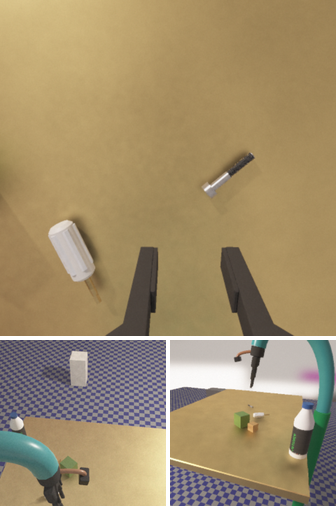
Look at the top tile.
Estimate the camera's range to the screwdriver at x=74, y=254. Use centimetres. 25.7 centimetres
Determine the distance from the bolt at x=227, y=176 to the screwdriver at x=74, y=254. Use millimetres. 158 millimetres
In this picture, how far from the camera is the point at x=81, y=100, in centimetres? 25.4 centimetres
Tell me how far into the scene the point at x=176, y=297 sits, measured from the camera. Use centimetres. 29.6 centimetres
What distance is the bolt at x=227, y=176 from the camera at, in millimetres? 262 millimetres
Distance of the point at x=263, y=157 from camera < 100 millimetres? no
